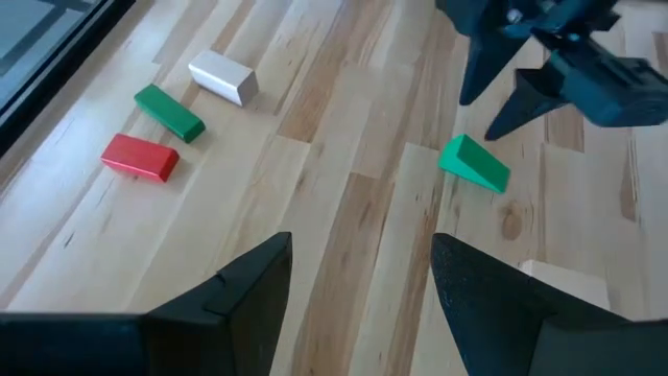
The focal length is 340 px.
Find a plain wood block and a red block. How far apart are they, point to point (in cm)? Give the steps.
Plain wood block: at (221, 74), depth ≈ 33.3 cm
Red block: at (133, 156), depth ≈ 30.8 cm
Offset across the image ≈ 11.1 cm
Depth offset = 33.3 - 30.8 = 2.5 cm
Straight-line distance = √(offset across the image² + depth offset²) = √(11.1² + 2.5²) = 11.4 cm
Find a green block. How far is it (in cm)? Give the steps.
Pixel: (165, 110)
Opposite edges: (161, 124), (177, 102)
Size in the image = √((177 - 161)² + (124 - 102)²) = 27 px
Real size ≈ 2.7 cm
Distance = focal length × real size / size in the image = 340 × 2.7 / 27 = 34.0 cm
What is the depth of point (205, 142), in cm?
33.2
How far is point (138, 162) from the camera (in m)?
0.305
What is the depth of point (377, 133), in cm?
34.3
